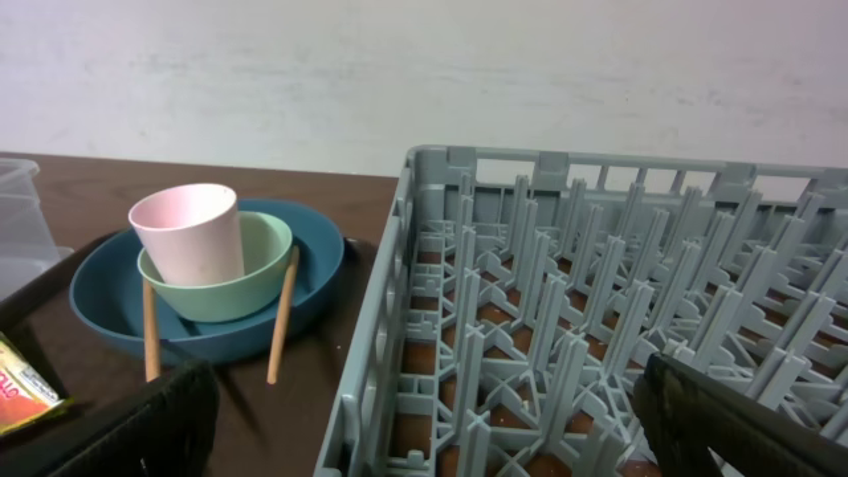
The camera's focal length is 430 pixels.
- If this photo were printed as a transparency, would the pink cup appear on the left or right when viewed face-up?
- Left.
- Were the snack wrapper swapped with the pink cup, would the snack wrapper move toward the right side of the frame?
- Yes.
- Suppose the wrist-camera picture is spun 180 degrees. Of the snack wrapper or the pink cup, which ends up closer to the image's top?
- The snack wrapper.
- Pushing the snack wrapper from its right side in the image, would it travel toward the edge or the middle of the photo?
- The edge.
- Which half of the picture would contain the part of the dark blue plate at (107, 278), left or right, after a flip that keeps the top and bottom edges where they are?
- Right.
- A caption banner slides in from one edge of the photo. From which edge, top or bottom, must it come to cover the pink cup before the snack wrapper?
- Top.
